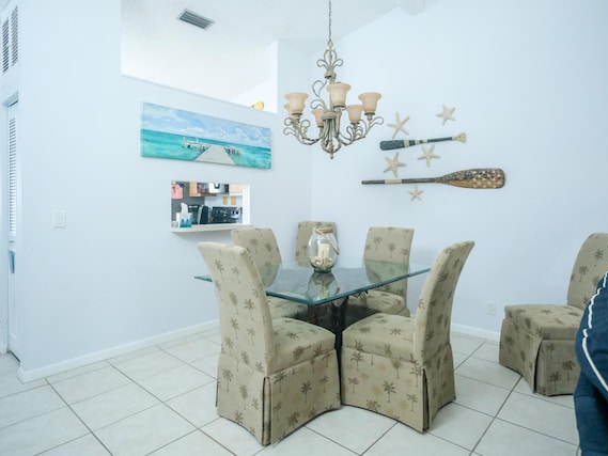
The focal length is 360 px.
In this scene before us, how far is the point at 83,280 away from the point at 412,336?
235 centimetres

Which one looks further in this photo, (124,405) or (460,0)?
(460,0)

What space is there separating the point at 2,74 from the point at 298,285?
9.14 feet

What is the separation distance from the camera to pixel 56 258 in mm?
2547

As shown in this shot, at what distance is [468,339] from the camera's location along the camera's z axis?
3157 millimetres

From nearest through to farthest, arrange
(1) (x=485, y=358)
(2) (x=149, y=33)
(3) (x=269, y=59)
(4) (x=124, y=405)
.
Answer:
(4) (x=124, y=405), (1) (x=485, y=358), (2) (x=149, y=33), (3) (x=269, y=59)

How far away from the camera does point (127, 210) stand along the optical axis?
290 cm

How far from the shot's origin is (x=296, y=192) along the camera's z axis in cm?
427

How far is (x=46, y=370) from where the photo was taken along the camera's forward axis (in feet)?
8.23

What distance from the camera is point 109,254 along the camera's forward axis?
2807 millimetres

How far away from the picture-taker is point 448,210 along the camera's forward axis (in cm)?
329

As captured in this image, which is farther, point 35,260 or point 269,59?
point 269,59

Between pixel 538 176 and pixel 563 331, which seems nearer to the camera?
pixel 563 331

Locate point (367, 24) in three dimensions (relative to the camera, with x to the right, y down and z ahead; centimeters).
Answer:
(67, -218, 382)

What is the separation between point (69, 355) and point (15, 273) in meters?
0.69

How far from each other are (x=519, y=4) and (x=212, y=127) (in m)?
2.78

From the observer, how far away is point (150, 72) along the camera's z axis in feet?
16.6

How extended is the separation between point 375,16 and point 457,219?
225 centimetres

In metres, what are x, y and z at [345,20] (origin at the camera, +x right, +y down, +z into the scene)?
(0.44, -2.17, 3.76)

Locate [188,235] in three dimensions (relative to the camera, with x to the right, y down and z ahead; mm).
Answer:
(-1060, 68, 3309)

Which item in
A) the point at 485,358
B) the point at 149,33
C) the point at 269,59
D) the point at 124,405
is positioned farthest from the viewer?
the point at 269,59

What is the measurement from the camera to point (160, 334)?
3.13 m

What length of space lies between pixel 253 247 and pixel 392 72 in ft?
7.51
